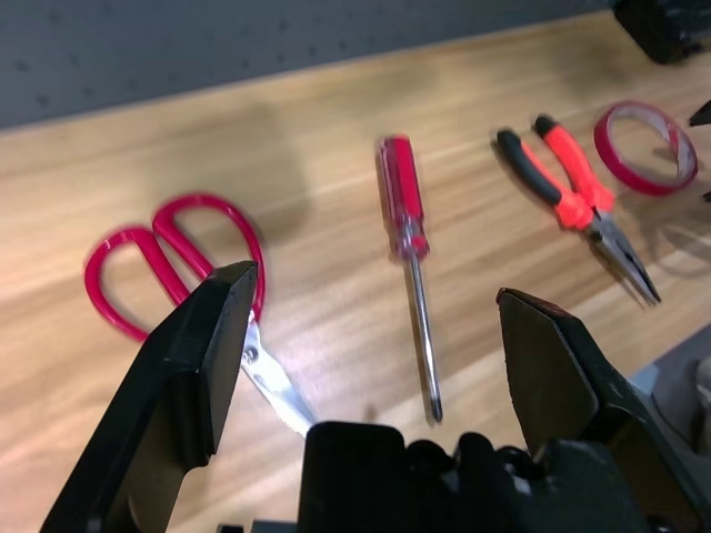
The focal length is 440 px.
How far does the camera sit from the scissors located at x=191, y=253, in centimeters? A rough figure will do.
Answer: It's roughly 24 centimeters from the lens.
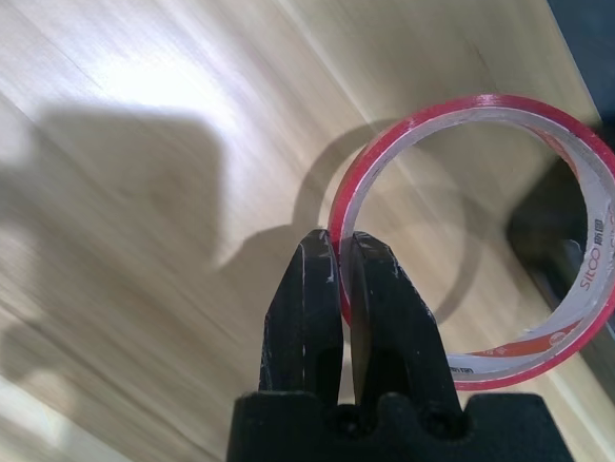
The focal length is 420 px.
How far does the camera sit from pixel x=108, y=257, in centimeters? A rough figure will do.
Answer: It's roughly 13 centimeters from the lens.
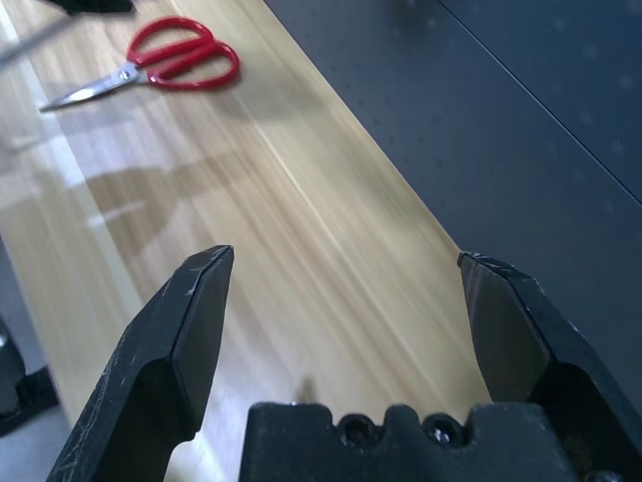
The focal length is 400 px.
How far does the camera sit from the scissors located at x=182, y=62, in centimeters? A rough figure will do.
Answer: It's roughly 34 centimeters from the lens.
